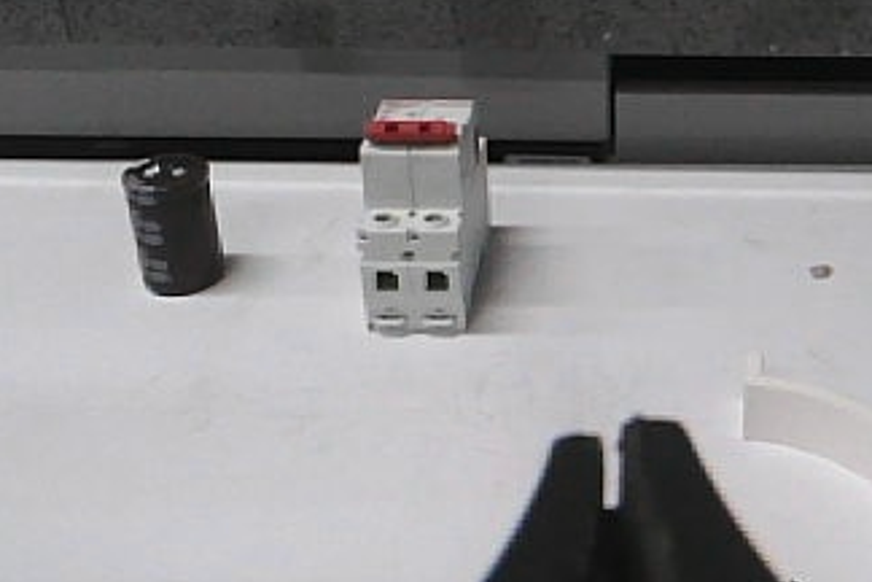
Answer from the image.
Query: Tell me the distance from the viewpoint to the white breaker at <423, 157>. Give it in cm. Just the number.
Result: 46.1
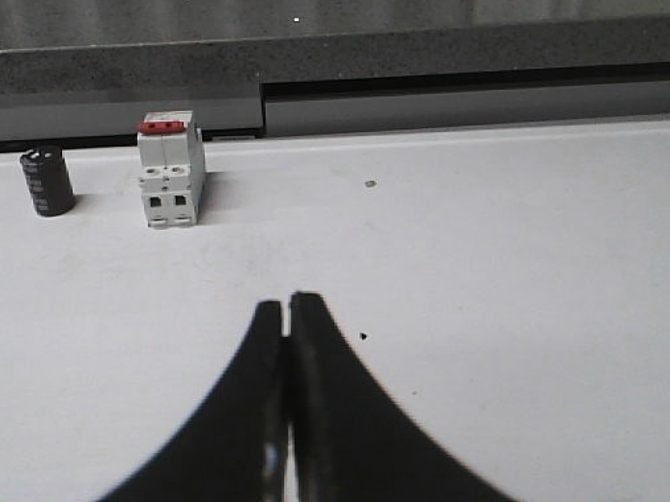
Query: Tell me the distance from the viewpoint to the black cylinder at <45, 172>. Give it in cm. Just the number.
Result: 47.4
